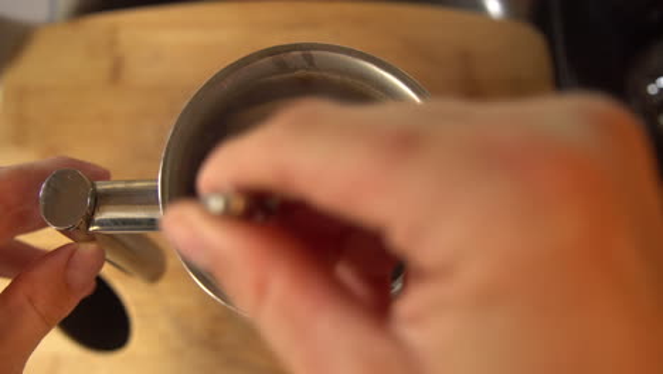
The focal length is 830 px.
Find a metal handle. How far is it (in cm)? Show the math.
Position in the image: (106, 217)
Edge pixels: (46, 180), (165, 261)
Apparent span = √((165 − 46)² + (261 − 180)²) = 144 px
Actual span ≈ 4.7 cm
Distance from the camera = focal length × actual span / apparent span = 830 × 4.7 / 144 = 27.1 cm
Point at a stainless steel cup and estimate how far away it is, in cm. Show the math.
Position in the image: (203, 133)
Edge pixels: (70, 235), (367, 54)
Apparent span = √((367 − 70)² + (235 − 54)²) = 348 px
Actual span ≈ 11.5 cm
Distance from the camera = focal length × actual span / apparent span = 830 × 11.5 / 348 = 27.4 cm
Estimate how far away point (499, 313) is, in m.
0.199
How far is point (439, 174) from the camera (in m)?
0.194
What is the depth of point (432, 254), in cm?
20.0
